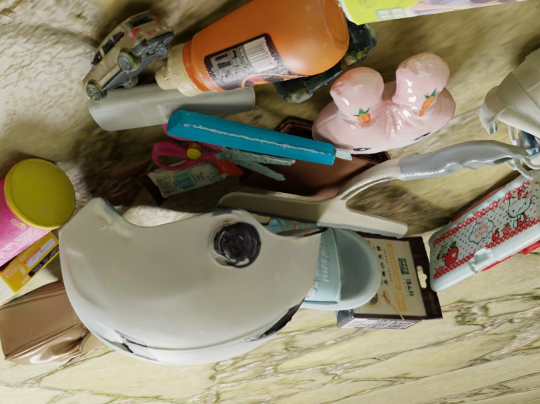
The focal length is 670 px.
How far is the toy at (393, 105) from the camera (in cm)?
54.8
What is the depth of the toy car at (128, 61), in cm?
49.4
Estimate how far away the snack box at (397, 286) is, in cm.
84.3
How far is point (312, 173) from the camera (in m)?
0.651
